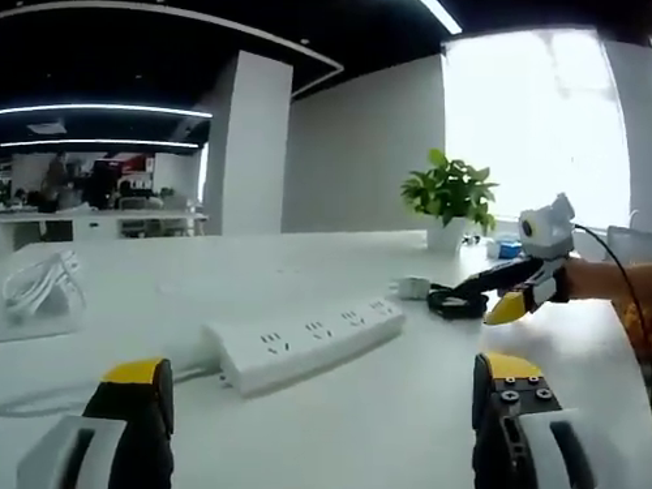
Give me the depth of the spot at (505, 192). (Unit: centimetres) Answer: 188.3
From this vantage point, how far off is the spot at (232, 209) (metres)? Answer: 2.681
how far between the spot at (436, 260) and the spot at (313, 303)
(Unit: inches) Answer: 20.2
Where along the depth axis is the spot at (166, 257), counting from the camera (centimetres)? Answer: 56.6
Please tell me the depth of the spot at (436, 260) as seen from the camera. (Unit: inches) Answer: 30.2
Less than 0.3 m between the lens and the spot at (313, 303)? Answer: No.
